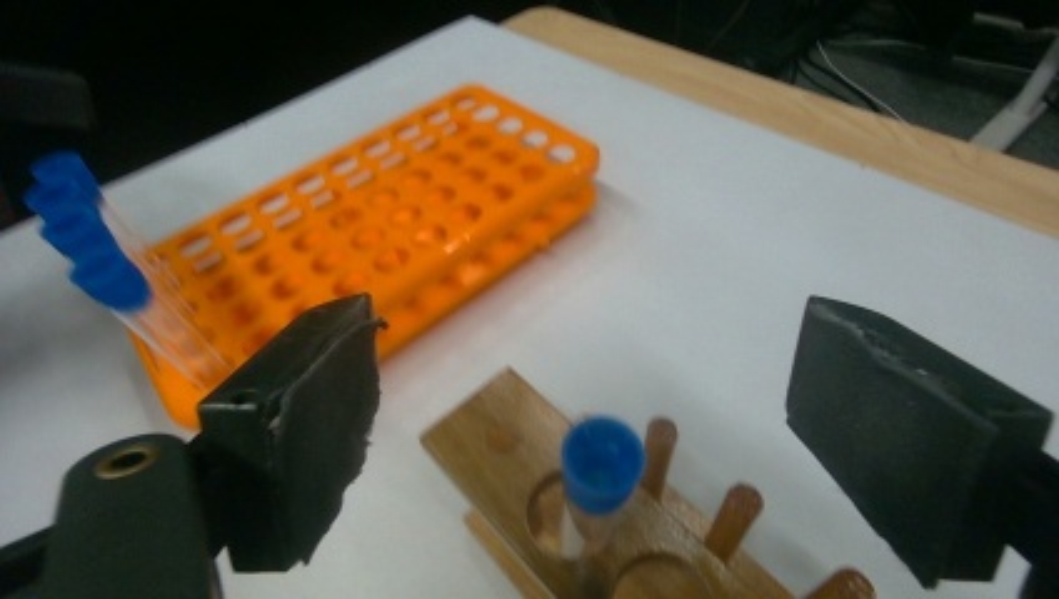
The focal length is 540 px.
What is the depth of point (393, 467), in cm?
24.2
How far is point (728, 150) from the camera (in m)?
0.37
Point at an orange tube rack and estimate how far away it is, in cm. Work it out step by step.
Pixel: (375, 235)
Edge pixels: (146, 365), (584, 139)
Apparent span = √((584 - 146)² + (365 - 139)²) = 493 px
Actual span ≈ 24.1 cm
Depth = focal length × actual span / apparent span = 540 × 24.1 / 493 = 26.4 cm
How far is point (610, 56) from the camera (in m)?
0.51
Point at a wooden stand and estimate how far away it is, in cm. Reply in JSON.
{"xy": [500, 450], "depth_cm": 15.1}
